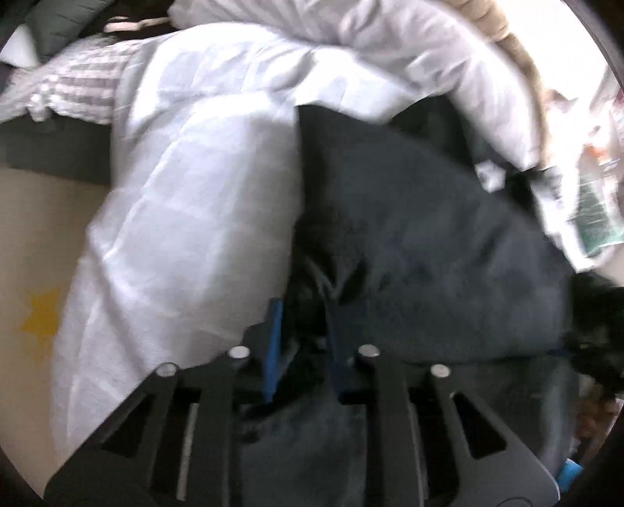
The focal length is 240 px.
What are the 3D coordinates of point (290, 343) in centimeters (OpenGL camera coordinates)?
(-0.6, -4.4, -10.7)

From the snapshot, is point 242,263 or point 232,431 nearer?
point 232,431

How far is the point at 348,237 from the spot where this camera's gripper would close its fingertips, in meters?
0.048

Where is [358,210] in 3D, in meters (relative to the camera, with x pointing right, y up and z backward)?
(0.032, 0.023, -0.137)

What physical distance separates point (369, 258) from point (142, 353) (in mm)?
138

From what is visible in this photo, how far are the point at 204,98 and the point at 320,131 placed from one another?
15.7 centimetres

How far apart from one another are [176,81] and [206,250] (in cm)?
26.0

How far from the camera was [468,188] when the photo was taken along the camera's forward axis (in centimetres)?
17.0

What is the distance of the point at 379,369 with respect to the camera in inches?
2.56

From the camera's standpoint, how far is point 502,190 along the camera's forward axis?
0.948 feet

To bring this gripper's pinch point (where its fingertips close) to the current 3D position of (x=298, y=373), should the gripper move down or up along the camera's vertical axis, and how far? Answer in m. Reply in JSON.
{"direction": "down", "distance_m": 0.027}

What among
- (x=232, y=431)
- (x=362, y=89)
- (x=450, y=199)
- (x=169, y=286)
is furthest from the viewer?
(x=362, y=89)

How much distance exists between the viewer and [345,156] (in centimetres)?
14.6

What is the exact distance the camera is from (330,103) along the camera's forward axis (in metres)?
0.254

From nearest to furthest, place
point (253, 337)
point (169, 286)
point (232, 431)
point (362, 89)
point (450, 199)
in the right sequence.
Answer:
point (232, 431), point (253, 337), point (169, 286), point (450, 199), point (362, 89)

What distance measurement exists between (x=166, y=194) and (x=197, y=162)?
3.7 centimetres

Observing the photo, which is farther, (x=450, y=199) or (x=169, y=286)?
(x=450, y=199)

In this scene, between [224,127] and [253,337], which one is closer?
[253,337]

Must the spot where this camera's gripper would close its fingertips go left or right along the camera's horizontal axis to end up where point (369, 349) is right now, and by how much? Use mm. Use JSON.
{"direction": "right", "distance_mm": 23}

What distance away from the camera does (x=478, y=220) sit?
0.166 meters

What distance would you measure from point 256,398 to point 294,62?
0.349 meters

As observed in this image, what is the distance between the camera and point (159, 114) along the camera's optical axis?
9.10 inches

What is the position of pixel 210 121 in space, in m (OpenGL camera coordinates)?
(-0.087, 0.119, -0.190)

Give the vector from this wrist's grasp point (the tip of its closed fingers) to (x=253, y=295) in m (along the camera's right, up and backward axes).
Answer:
(-0.028, 0.009, -0.002)

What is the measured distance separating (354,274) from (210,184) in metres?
0.116

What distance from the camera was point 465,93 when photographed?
30.0cm

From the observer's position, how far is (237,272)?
0.136 metres
